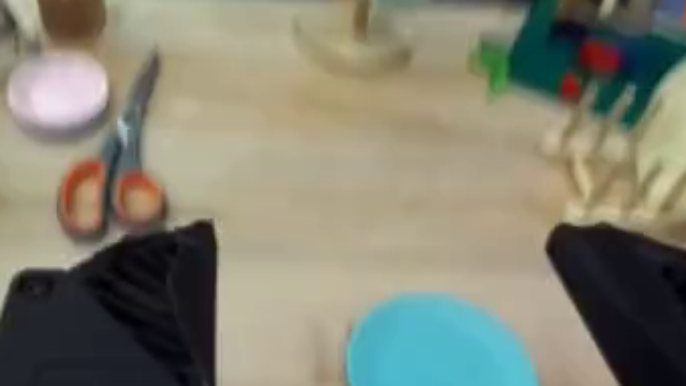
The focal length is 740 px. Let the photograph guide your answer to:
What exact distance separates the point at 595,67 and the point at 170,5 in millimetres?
380

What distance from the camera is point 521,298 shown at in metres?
0.520

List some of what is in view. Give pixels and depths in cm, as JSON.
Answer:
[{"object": "pink dish", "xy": [57, 91], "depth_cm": 56.6}, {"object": "cyan plate", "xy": [442, 368], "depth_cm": 47.1}]

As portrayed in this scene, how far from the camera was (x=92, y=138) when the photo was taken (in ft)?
1.815

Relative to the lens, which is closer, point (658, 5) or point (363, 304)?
point (363, 304)

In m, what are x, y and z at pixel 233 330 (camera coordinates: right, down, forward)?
(-0.070, 0.088, 0.467)

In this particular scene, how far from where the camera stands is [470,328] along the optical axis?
0.492 metres

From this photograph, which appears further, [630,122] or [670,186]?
[630,122]

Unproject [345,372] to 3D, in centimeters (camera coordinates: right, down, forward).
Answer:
(0.0, 11.1, 46.2)

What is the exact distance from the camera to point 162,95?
595 millimetres

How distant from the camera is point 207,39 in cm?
65.0

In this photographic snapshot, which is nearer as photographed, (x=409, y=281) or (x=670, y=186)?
(x=409, y=281)

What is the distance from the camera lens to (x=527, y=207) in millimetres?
575

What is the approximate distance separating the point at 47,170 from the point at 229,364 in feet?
0.682

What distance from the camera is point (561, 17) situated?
694 millimetres

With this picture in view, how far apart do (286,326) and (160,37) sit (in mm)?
309

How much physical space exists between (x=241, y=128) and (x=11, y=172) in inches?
7.16

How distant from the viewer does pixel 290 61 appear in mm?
647
